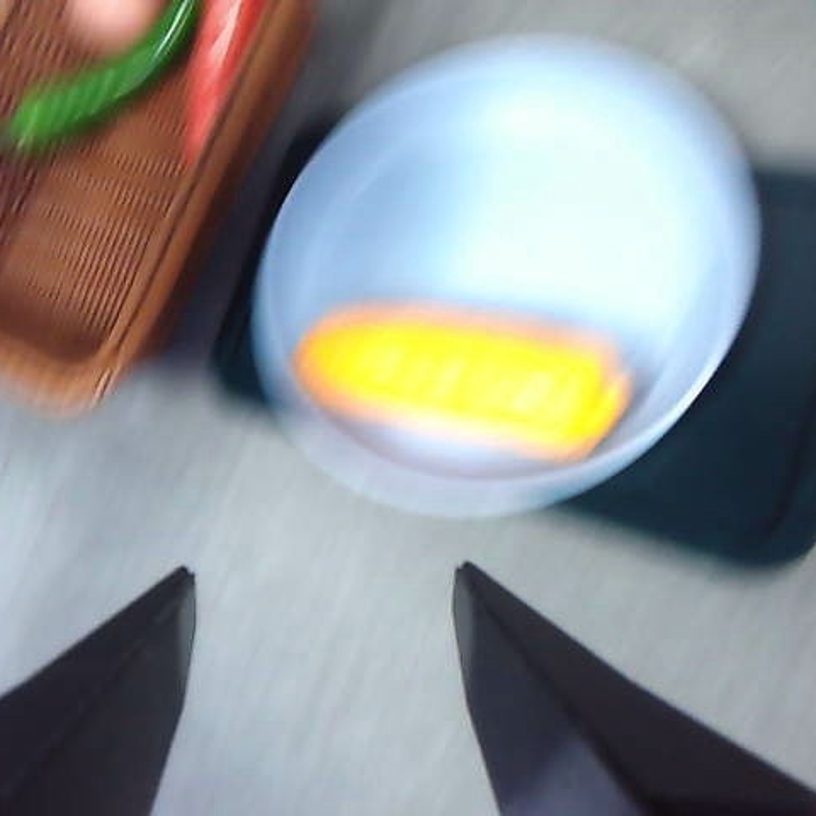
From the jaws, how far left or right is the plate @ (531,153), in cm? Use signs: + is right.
9.2
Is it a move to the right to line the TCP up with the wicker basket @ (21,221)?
No.
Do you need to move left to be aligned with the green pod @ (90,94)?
Yes.
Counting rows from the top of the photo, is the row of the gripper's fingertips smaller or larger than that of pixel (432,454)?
Larger.
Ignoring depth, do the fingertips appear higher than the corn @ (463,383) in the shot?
No.
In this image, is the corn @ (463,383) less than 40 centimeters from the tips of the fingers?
Yes.
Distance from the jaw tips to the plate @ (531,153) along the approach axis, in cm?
25.5
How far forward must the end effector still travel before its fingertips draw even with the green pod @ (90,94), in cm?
36.3
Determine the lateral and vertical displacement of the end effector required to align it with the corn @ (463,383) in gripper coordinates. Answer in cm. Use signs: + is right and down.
[5.3, 2.5]
